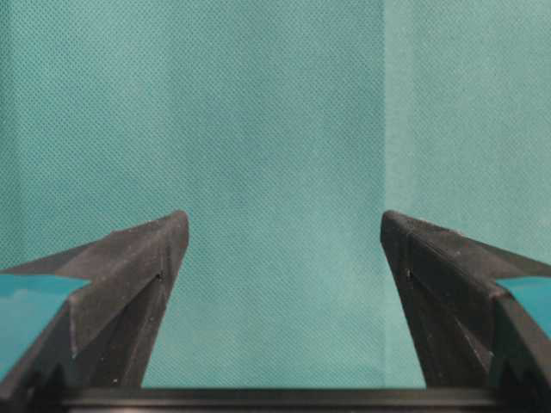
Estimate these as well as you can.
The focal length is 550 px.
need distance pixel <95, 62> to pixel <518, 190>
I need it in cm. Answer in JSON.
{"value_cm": 17.7}
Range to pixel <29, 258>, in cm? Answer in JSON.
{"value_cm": 21.7}
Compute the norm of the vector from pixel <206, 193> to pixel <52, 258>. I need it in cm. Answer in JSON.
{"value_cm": 10.3}
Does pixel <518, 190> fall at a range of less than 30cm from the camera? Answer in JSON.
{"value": true}
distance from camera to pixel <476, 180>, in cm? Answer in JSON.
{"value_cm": 22.3}
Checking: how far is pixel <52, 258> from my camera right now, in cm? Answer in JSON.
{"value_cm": 11.9}
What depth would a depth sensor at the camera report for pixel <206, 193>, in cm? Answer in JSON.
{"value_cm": 21.8}
